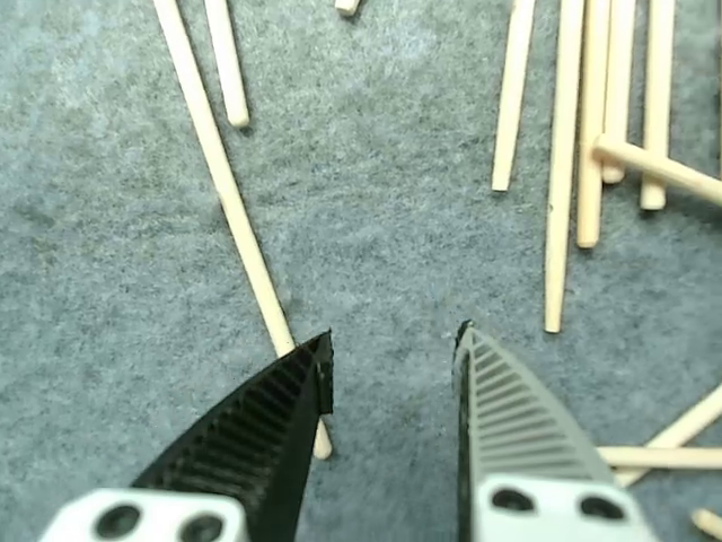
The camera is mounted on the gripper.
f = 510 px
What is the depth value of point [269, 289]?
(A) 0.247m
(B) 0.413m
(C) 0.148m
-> (C) 0.148m
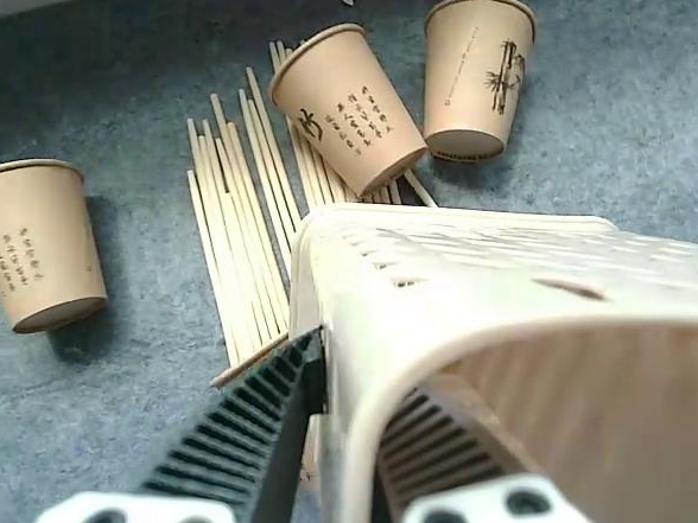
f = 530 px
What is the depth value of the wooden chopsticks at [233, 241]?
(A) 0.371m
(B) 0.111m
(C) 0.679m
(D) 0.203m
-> (A) 0.371m
